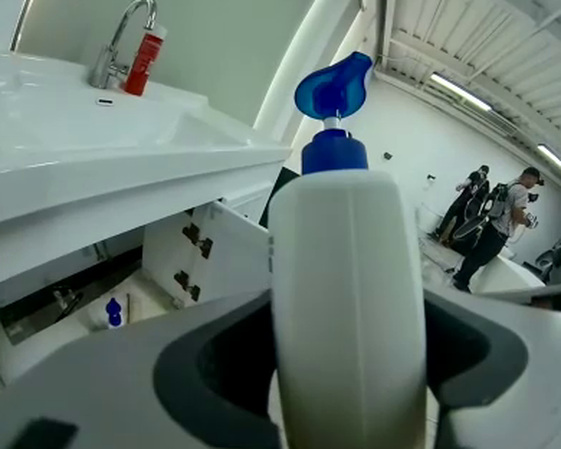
Q1. Compute the depth of point (406,100) in camera coordinates. No need to be exact.
A1. Roughly 351 cm

Q2. Compute the depth of point (299,341) in camera coordinates. No need to be exact.
A2. Roughly 8 cm

Q3. Compute the depth of point (292,120) in camera coordinates. No need to be exact.
A3. Roughly 217 cm

Q4. Compute the depth of point (489,314) in camera coordinates. No need to be exact.
A4. Roughly 5 cm

Q5. Compute the depth of point (220,150) in camera coordinates. No need to be exact.
A5. Roughly 42 cm

